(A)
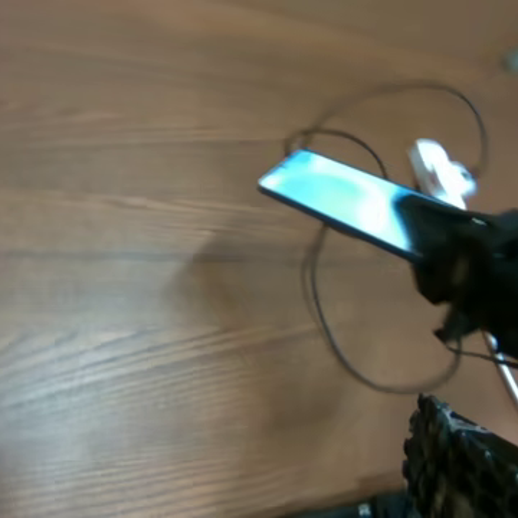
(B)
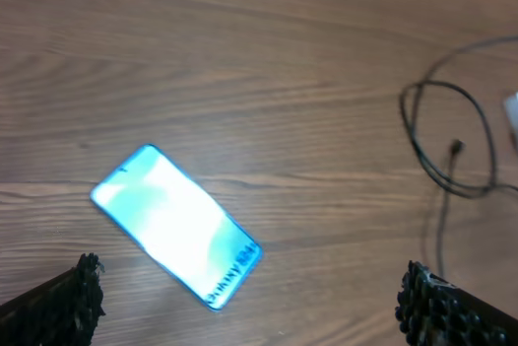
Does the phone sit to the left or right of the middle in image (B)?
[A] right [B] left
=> [B]
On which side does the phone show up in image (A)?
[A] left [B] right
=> [B]
